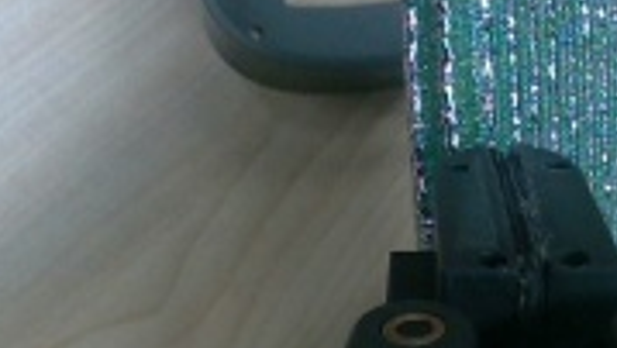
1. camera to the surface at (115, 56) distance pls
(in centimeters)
In camera coordinates, the surface at (115, 56) has a depth of 22.7 cm.
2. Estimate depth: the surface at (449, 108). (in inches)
The range from the camera to the surface at (449, 108) is 4.6 in.
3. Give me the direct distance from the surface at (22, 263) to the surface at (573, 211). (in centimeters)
Taking depth into account, the surface at (22, 263) and the surface at (573, 211) are 17.4 cm apart.
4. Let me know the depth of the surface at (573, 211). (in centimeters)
Seen from the camera, the surface at (573, 211) lies at a depth of 8.9 cm.
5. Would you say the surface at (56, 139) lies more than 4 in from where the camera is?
Yes
